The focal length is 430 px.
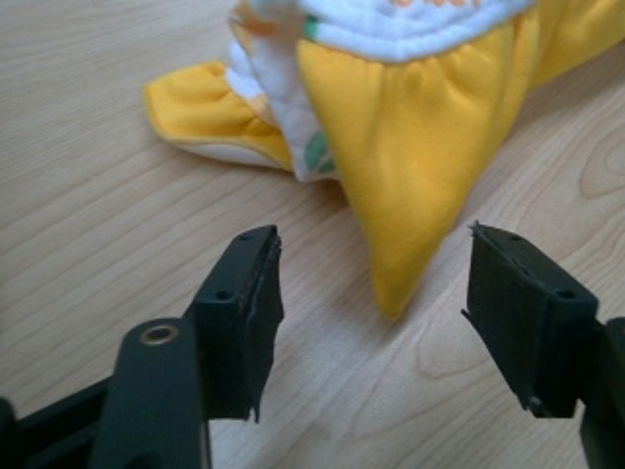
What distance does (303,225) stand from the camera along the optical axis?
15.5cm

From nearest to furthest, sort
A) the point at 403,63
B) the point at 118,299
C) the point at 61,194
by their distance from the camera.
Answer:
the point at 403,63 → the point at 118,299 → the point at 61,194

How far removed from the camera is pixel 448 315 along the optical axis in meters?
0.14

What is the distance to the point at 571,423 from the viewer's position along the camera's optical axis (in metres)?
0.12

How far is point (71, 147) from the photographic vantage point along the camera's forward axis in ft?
0.57

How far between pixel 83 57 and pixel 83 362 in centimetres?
14.4

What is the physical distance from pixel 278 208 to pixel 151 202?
47 mm

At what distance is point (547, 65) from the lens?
6.42 inches

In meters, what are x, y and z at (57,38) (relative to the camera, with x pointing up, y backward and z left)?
(0.094, -0.208, 0.122)

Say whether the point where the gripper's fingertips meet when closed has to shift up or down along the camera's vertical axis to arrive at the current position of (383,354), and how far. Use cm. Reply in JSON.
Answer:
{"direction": "down", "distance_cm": 3.0}

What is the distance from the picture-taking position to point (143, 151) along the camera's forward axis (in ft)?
0.57

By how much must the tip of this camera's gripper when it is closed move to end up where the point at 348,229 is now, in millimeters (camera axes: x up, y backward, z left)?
(9, -41, 2)

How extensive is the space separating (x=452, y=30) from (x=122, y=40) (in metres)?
0.16

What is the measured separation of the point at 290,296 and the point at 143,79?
0.410 feet

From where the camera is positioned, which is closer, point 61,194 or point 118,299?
point 118,299

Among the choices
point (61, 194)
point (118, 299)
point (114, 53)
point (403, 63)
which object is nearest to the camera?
point (403, 63)

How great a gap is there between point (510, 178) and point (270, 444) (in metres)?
0.13

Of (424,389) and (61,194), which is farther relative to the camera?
(61,194)

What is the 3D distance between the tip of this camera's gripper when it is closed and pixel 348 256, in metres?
0.04

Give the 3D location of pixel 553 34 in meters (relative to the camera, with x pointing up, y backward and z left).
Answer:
(0.074, -0.151, -0.089)

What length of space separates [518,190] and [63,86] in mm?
199

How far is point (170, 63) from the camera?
0.652 ft

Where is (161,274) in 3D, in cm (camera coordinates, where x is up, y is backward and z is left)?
(-1.4, -14.6, 5.1)

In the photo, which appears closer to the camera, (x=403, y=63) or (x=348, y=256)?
(x=403, y=63)

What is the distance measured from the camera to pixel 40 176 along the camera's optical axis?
167 millimetres

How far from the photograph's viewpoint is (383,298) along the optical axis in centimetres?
12.7

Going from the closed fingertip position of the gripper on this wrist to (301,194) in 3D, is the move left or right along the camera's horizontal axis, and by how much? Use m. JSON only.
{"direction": "left", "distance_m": 0.019}
